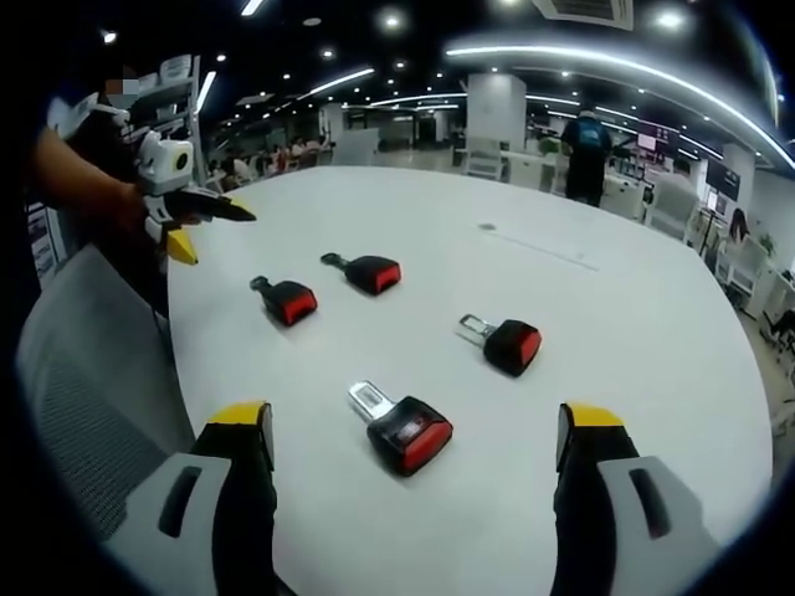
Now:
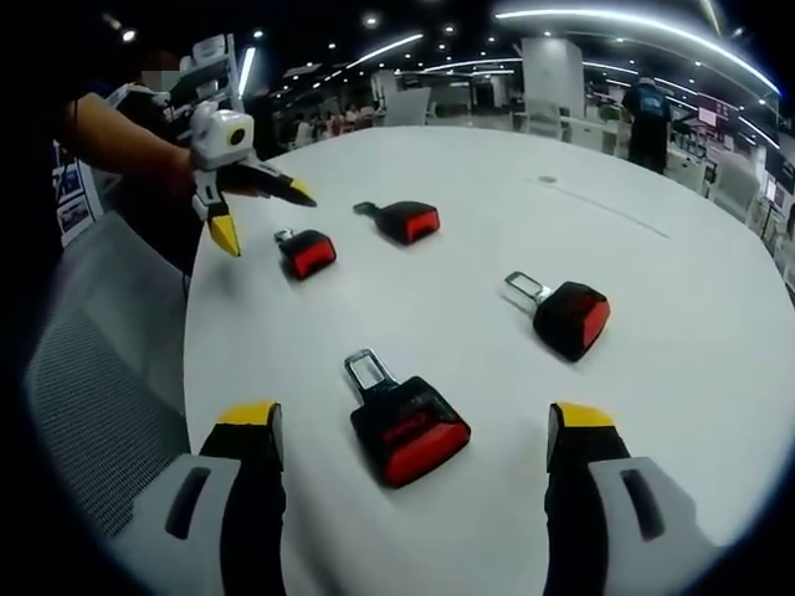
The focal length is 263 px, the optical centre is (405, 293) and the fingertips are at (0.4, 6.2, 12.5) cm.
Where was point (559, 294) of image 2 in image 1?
[501, 330]
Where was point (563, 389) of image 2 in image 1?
[510, 396]
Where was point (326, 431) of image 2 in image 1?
[345, 445]
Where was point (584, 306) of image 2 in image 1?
[521, 336]
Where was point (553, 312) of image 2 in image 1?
[498, 342]
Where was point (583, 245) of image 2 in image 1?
[519, 286]
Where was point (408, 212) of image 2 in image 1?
[375, 267]
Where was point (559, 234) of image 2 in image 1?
[499, 278]
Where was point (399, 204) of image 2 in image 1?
[365, 258]
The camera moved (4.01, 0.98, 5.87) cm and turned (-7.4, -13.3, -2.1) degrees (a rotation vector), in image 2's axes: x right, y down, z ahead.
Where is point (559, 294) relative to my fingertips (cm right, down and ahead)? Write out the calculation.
Match in image 1: (501, 330)
Lens distortion: too large to triangulate
Estimated depth ≈ 16.7 cm
Right of the camera ≈ 11.1 cm
Down from the camera ≈ 0.1 cm
Offset = (right, down, depth) − fingertips = (11.1, 0.1, 16.7) − (0.4, 6.2, 12.5) = (10.7, -6.1, 4.2) cm
Is that point where the fingertips would close? no
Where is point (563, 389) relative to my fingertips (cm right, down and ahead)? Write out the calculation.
Match in image 1: (510, 396)
Lens distortion: too large to triangulate
Estimated depth ≈ 13.6 cm
Right of the camera ≈ 9.9 cm
Down from the camera ≈ 6.0 cm
Offset = (right, down, depth) − fingertips = (9.9, 6.0, 13.6) − (0.4, 6.2, 12.5) = (9.5, -0.2, 1.1) cm
Is that point where the fingertips would close? no
